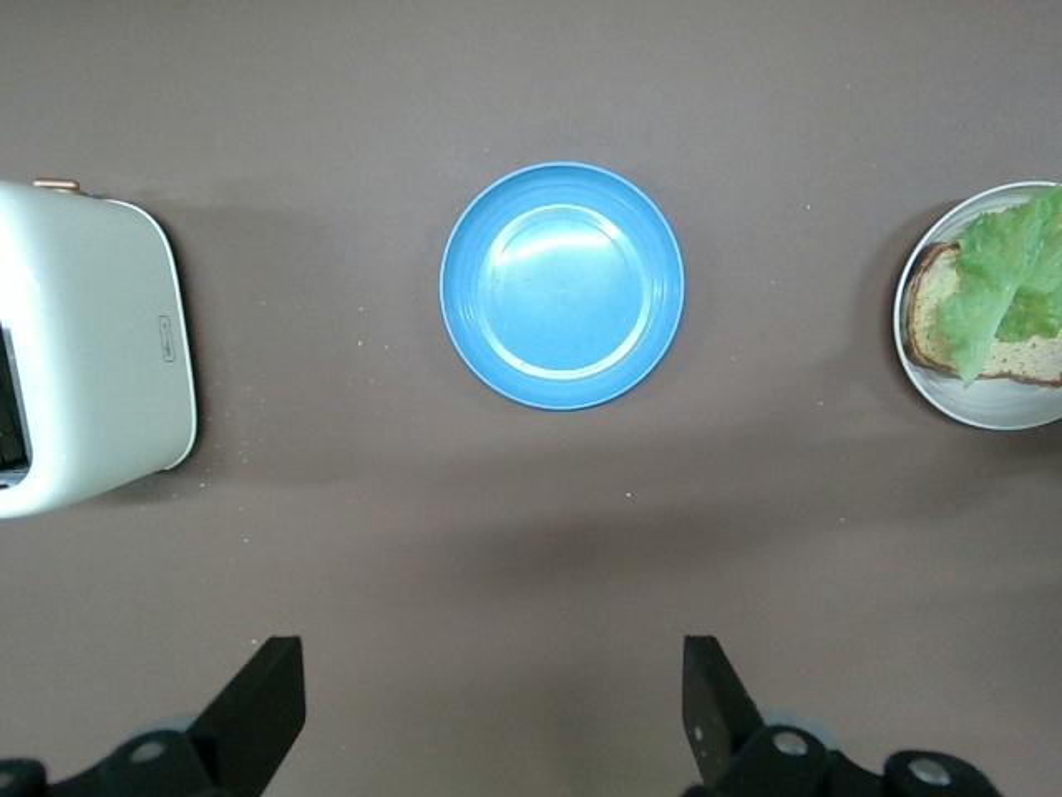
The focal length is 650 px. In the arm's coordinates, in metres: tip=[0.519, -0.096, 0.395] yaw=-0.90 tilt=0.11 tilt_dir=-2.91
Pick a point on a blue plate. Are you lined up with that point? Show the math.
Blue plate: pixel (561, 283)
Going straight down, the gripper lands at: (545, 392)
Error right in the picture ≈ 0.015 m
Error up in the picture ≈ 0.091 m
Picture right, in the arm's axes = (cos(yaw), sin(yaw)) = (cos(-0.90), sin(-0.90)) = (0.622, -0.783)
Picture up, in the arm's axes = (-sin(yaw), cos(yaw)) = (0.783, 0.622)
Move = error right × picture right + error up × picture up = 0.015 × (0.622, -0.783) + 0.091 × (0.783, 0.622) = (0.081, 0.045) m
New position = tip + move = (0.519, -0.096) + (0.081, 0.045) = (0.600, -0.051) m
Length of the move = √(0.081² + 0.045²) = 0.093 m
Lined up (within 0.02 m)? 0.093 ≥ 0.02, so no
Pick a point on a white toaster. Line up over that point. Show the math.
White toaster: pixel (97, 391)
Going straight down, the gripper lands at: (545, 392)
Error right in the picture ≈ -0.306 m
Error up in the picture ≈ 0.026 m
Picture right, in the arm's axes = (cos(yaw), sin(yaw)) = (cos(-0.90), sin(-0.90)) = (0.622, -0.783)
Picture up, in the arm's axes = (-sin(yaw), cos(yaw)) = (0.783, 0.622)
Move = error right × picture right + error up × picture up = -0.306 × (0.622, -0.783) + 0.026 × (0.783, 0.622) = (-0.170, 0.256) m
New position = tip + move = (0.519, -0.096) + (-0.170, 0.256) = (0.349, 0.160) m
Length of the move = √((-0.170)² + 0.256²) = 0.307 m
Already lined up (within 0.02 m)? 0.307 ≥ 0.02, so no
